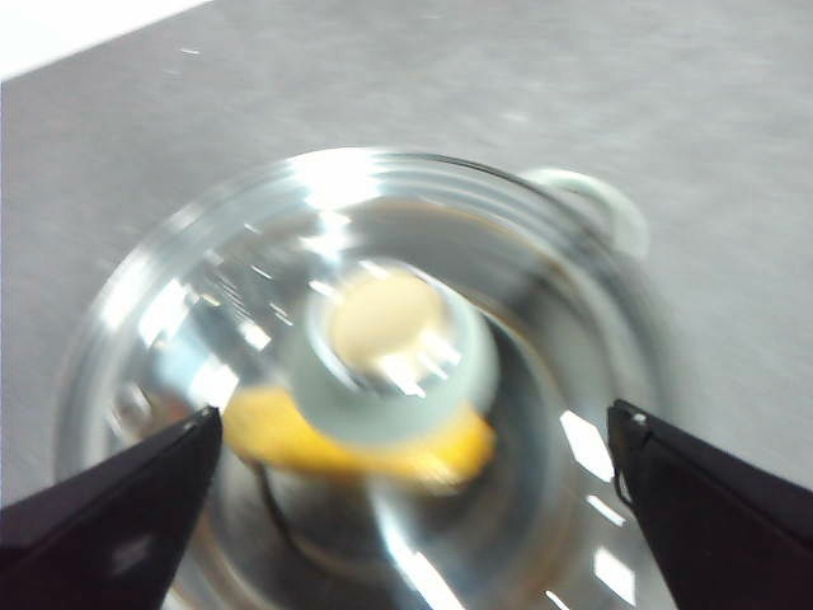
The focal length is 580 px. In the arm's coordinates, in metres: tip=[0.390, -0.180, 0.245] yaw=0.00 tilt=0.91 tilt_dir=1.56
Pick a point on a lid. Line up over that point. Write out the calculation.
Lid: pixel (436, 329)
Spot straight below the gripper: (413, 549)
Gap right in the picture: about 0.007 m
Gap up in the picture: about 0.043 m
Picture right, in the arm's axes = (cos(yaw), sin(yaw)) = (cos(0.00), sin(0.00)) = (1.000, 0.000)
Picture up, in the arm's axes = (-sin(yaw), cos(yaw)) = (0.000, 1.000)
Move = gap right * picture right + gap up * picture up = 0.007 * (1.000, 0.000) + 0.043 * (0.000, 1.000) = (0.007, 0.043) m
Goal = tip + move = (0.390, -0.180) + (0.007, 0.043) = (0.397, -0.137) m
Length of the move = sqrt(0.007^2 + 0.043^2) = 0.044 m
Lined up to begin with (within 0.02 m)? 0.044 >= 0.02, so no
